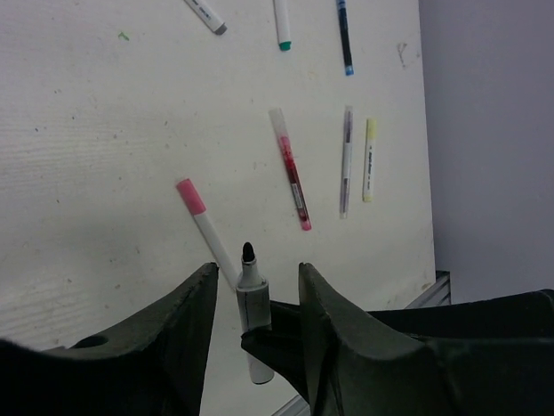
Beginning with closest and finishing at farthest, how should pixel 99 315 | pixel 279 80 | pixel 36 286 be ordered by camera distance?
pixel 36 286
pixel 99 315
pixel 279 80

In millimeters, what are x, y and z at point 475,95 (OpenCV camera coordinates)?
(381, -215, 657)

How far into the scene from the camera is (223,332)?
0.328m

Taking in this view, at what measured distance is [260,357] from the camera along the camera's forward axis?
6.16 inches

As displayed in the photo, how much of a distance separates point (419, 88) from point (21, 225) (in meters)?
0.656

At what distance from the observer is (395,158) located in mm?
580

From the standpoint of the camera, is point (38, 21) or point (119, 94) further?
point (119, 94)

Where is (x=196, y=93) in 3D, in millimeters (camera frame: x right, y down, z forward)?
(-72, -101, 308)

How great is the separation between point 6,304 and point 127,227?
86 mm

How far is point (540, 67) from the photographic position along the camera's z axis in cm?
58.7

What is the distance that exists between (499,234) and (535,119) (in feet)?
0.715

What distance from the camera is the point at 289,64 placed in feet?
1.295

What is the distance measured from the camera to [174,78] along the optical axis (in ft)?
0.962

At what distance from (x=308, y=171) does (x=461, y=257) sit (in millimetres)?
486

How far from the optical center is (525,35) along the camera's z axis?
0.593 metres

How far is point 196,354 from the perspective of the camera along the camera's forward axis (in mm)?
102

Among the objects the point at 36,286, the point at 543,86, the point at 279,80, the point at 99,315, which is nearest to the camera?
the point at 36,286

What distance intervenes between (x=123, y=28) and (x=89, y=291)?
0.197 metres

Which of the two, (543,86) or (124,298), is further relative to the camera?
(543,86)

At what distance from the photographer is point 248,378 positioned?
34.8 centimetres

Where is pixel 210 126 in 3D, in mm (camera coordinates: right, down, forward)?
(-61, -75, 319)

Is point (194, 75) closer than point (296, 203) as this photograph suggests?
Yes

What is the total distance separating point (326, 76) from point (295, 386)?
382 millimetres
